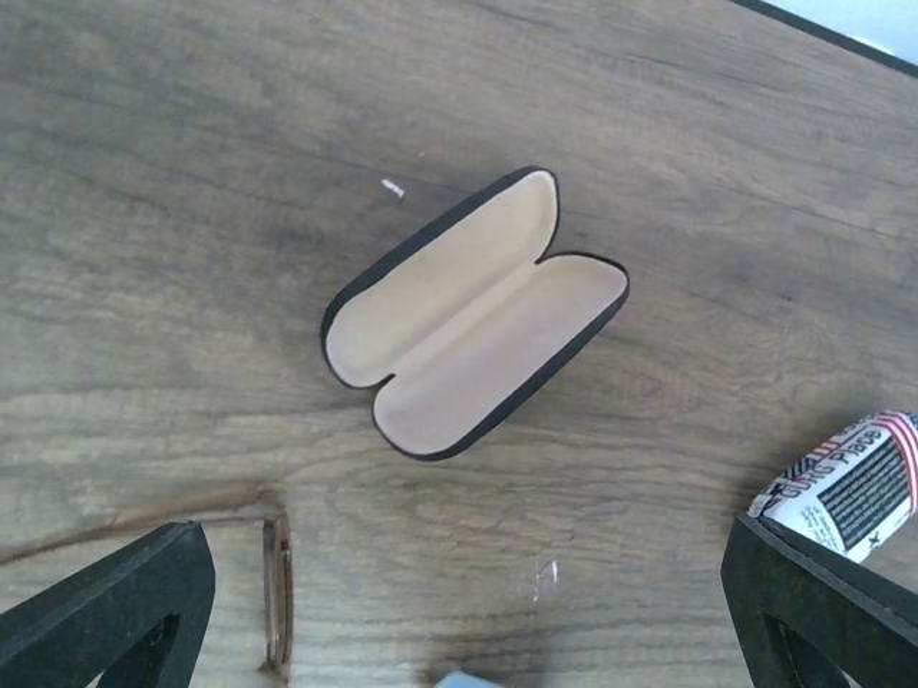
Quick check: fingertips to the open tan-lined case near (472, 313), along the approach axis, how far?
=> approximately 225 millimeters
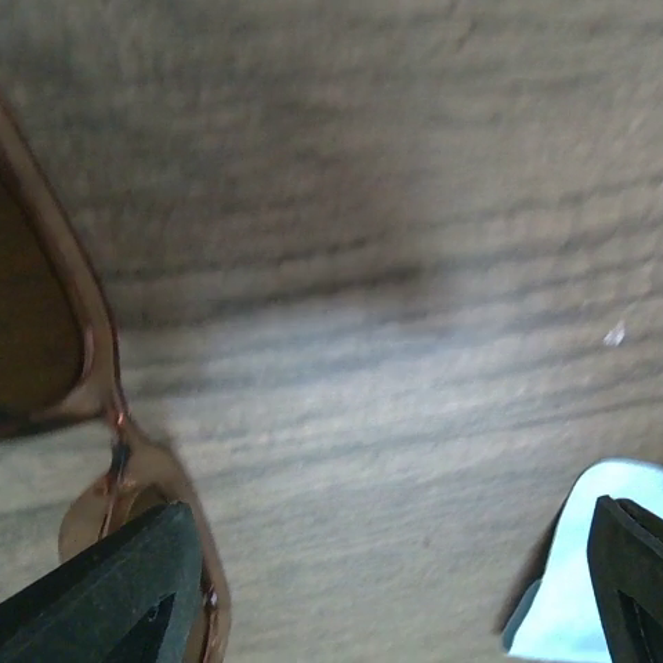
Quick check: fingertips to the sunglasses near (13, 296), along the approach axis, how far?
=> approximately 25 millimeters
